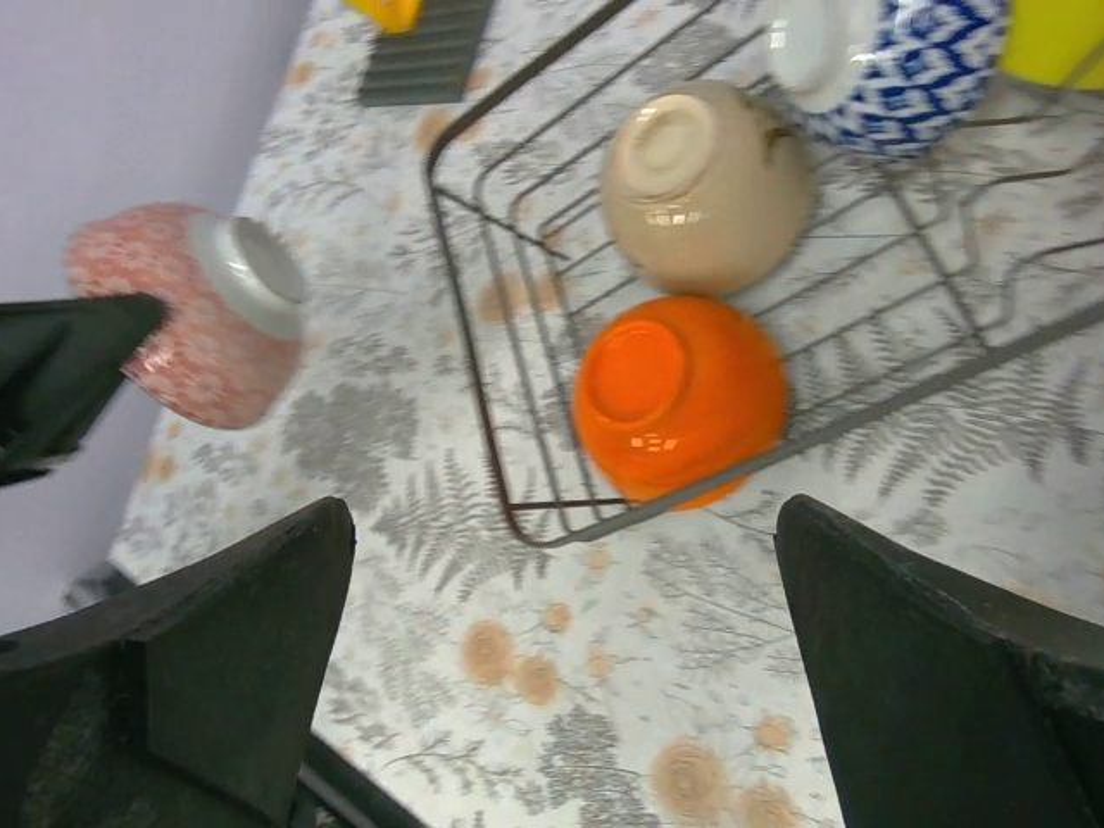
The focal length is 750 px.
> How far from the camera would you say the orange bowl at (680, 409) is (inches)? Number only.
13.7
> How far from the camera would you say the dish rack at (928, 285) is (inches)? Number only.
14.7
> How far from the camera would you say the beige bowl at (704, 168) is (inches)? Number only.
14.1
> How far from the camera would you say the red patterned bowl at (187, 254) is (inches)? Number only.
12.3
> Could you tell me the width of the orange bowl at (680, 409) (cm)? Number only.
10.7
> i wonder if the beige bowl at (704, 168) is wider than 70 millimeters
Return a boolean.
true
